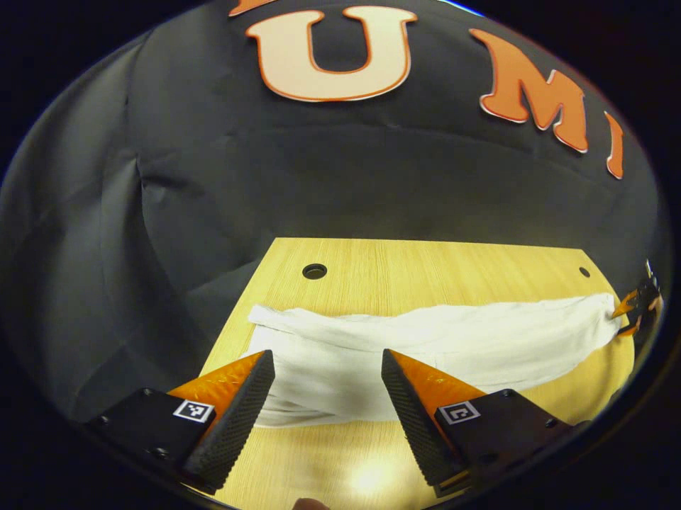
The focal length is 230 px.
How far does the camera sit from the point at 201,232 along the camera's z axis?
54.6cm

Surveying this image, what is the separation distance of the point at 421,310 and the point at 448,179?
0.364m

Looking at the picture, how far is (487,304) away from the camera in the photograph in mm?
389

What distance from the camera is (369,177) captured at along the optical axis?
511mm

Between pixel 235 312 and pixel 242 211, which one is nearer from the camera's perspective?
pixel 235 312

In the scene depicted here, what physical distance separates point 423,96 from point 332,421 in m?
0.664

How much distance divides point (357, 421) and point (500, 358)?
10.08 inches

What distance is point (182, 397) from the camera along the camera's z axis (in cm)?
6.5

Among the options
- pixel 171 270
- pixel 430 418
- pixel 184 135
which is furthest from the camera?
pixel 171 270

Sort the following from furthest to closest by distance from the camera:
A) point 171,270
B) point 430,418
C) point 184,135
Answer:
point 171,270
point 184,135
point 430,418

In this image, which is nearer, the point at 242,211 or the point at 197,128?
the point at 197,128

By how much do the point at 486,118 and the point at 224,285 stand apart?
856 millimetres

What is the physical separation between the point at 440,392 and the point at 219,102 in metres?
0.655

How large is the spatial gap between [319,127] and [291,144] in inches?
3.20

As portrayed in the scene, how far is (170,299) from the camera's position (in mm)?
514

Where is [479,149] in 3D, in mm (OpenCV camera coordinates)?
(337, -287, 412)

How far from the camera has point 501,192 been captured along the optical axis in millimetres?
484

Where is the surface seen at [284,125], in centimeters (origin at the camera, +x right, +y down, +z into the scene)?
(-12.2, -33.5, 42.3)

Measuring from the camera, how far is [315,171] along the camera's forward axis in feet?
1.680

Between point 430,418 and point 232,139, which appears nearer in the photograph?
point 430,418

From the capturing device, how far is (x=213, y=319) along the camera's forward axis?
590 millimetres

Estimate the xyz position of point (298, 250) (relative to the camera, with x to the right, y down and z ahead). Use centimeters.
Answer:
(-11.3, -1.4, 60.0)

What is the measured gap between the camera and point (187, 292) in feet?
1.827
